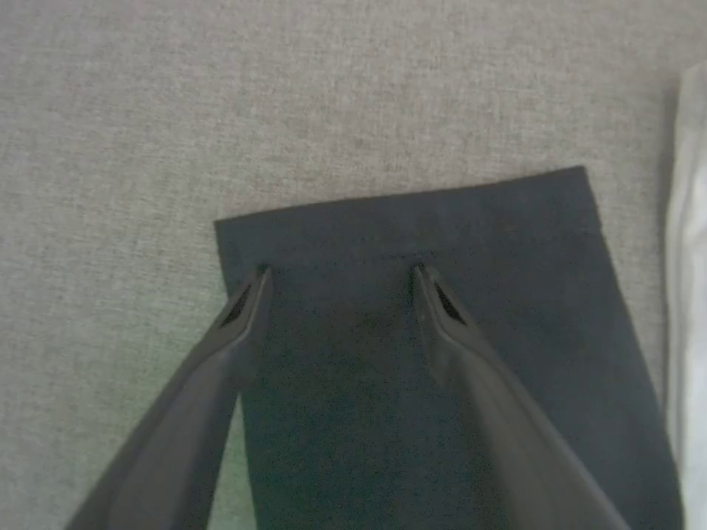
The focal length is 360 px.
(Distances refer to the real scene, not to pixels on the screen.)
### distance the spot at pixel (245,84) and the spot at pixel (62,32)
Approx. 7.7 centimeters

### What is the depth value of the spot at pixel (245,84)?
Approx. 11.6 centimeters

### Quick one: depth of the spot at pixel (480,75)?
Approx. 11.4 centimeters

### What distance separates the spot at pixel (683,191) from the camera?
Approx. 10.9 centimeters

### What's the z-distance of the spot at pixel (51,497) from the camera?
Approx. 11.3 centimeters

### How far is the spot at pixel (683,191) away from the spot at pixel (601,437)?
Approx. 7.6 centimeters

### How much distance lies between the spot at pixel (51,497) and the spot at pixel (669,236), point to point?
Approx. 21.3 centimeters

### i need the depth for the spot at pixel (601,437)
Approx. 10.6 centimeters

